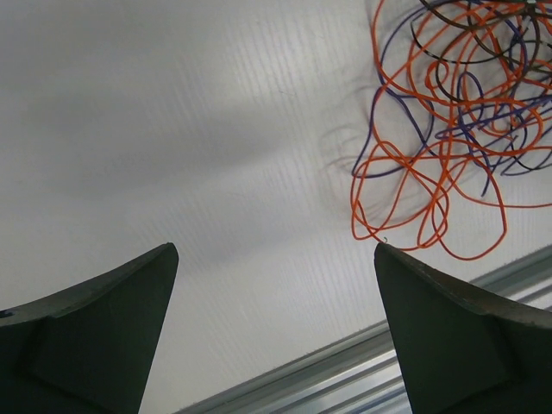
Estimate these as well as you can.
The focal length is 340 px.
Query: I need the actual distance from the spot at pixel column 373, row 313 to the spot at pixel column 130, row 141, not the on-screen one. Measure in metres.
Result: I get 0.234 m.
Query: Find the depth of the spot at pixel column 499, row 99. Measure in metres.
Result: The camera is 0.231 m from the spot at pixel column 499, row 99.
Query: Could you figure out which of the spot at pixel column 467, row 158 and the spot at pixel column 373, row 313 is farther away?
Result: It would be the spot at pixel column 373, row 313.
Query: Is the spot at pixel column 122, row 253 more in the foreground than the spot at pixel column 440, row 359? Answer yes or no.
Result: No
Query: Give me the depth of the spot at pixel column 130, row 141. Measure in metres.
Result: Roughly 0.196 m from the viewpoint.
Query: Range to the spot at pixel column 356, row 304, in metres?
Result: Somewhere near 0.286 m.
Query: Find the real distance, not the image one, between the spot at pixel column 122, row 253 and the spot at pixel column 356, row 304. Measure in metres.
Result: Roughly 0.187 m in a straight line.
